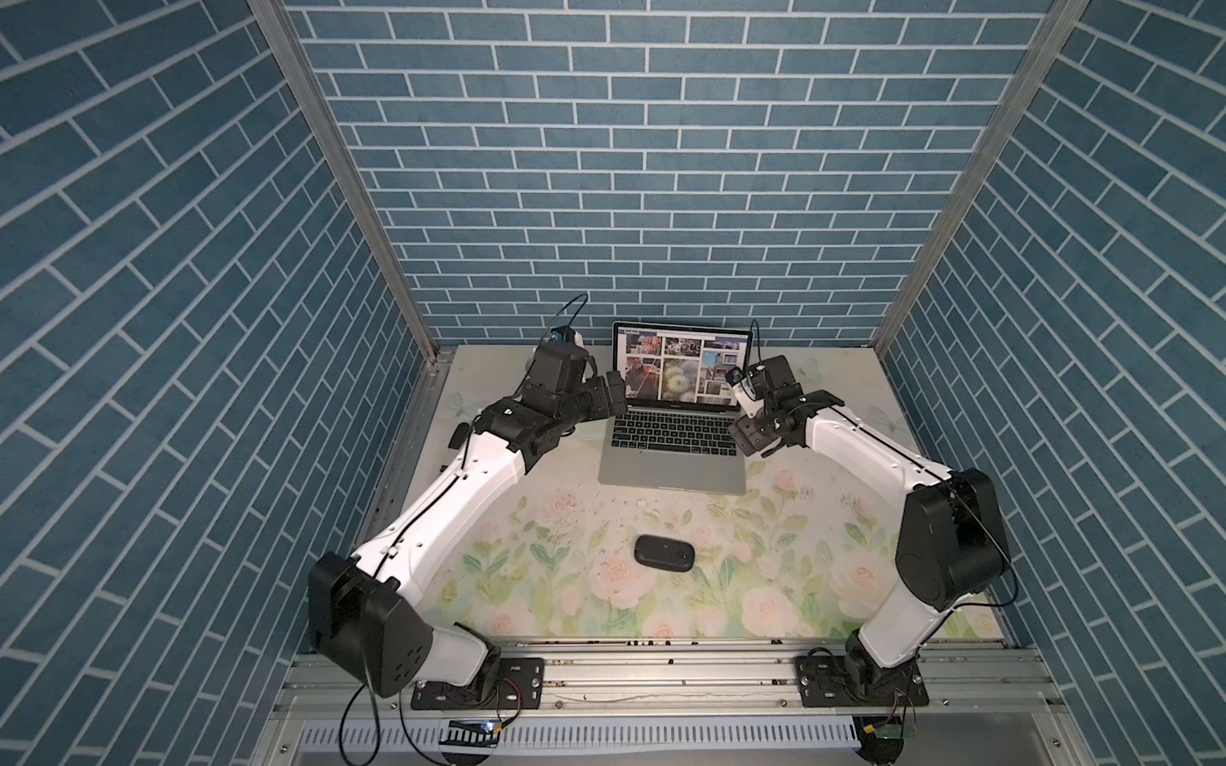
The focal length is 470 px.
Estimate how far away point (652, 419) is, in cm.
108.1
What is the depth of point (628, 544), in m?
0.90
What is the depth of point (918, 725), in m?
0.70
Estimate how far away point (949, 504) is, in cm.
52.2
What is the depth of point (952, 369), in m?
0.98
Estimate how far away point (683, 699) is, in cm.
74.7
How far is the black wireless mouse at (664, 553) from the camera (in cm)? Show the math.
Edge pixels: (634, 549), (694, 557)
Actual size ~ 11.2 cm
Size in the image = sqrt((694 - 634)**2 + (557 - 549)**2) = 61 px
Depth = focal length * actual size / size in the image = 470 * 11.2 / 61 = 86.3 cm
